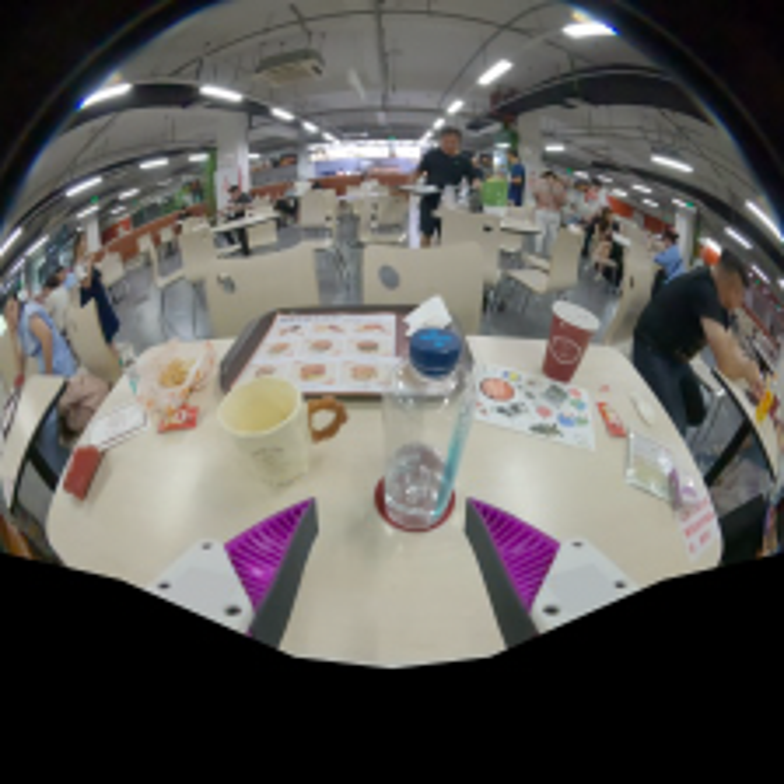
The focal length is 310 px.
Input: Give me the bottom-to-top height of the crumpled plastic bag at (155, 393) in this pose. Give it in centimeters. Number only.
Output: 6.2
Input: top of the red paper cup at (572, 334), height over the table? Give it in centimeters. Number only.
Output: 11.8
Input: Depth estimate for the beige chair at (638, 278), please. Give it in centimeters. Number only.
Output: 100.6
